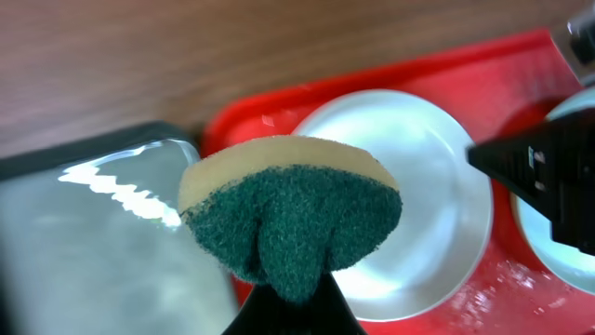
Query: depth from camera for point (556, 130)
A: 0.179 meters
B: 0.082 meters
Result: A
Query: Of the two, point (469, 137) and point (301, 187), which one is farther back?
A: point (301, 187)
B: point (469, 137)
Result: B
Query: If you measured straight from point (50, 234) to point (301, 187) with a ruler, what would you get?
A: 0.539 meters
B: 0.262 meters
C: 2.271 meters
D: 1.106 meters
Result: B
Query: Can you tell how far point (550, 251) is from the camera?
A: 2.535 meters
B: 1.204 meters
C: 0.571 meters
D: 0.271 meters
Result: D
